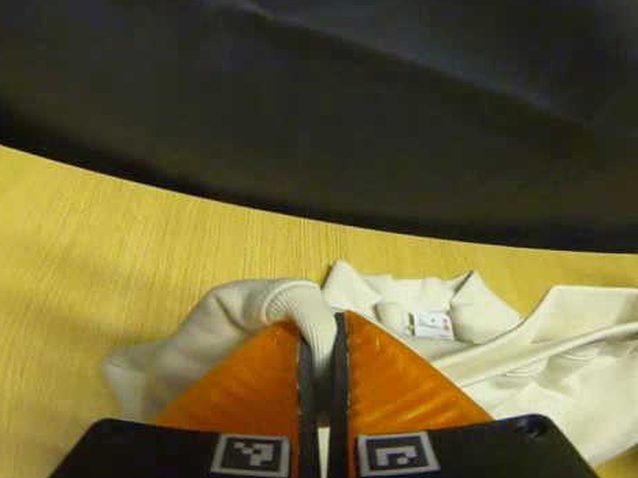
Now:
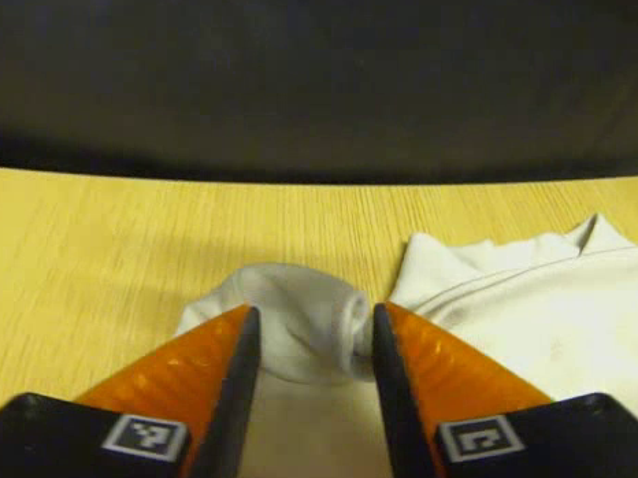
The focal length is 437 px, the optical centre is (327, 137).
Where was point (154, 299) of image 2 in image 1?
[146, 289]
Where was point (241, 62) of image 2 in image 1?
[242, 119]
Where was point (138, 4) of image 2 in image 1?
[180, 63]
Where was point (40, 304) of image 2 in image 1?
[57, 272]
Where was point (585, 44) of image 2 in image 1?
[494, 147]
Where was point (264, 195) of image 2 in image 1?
[233, 214]
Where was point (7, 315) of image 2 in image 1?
[28, 278]
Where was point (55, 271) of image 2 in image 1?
[70, 248]
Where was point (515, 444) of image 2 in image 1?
on the gripper
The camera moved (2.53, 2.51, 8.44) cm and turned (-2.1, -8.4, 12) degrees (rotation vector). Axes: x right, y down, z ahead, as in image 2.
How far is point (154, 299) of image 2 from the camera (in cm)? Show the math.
In image 1: (146, 289)
Lens distortion: too large to triangulate
Depth by eye ≈ 17.5 cm
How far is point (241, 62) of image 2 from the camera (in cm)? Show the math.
In image 1: (242, 119)
Lens distortion: too large to triangulate
Depth by eye ≈ 21.0 cm
